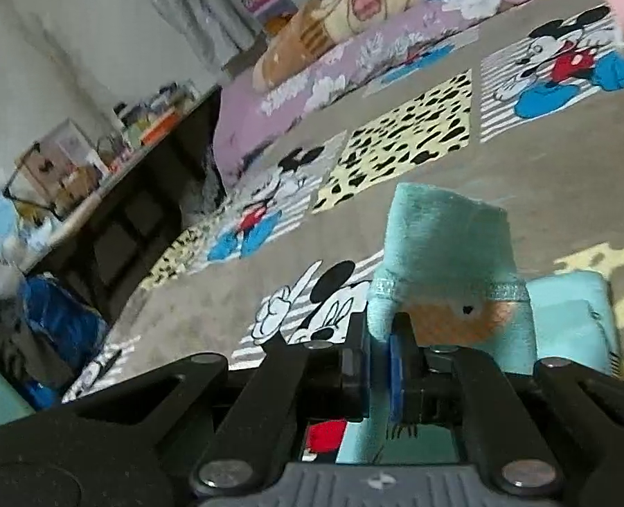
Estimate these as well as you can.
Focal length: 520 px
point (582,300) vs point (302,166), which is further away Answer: point (302,166)
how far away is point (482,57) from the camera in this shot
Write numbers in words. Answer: thirty-three inches
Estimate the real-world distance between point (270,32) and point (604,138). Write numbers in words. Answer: sixty inches
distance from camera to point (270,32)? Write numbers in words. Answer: sixty-seven inches
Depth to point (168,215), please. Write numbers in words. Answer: ninety-one inches
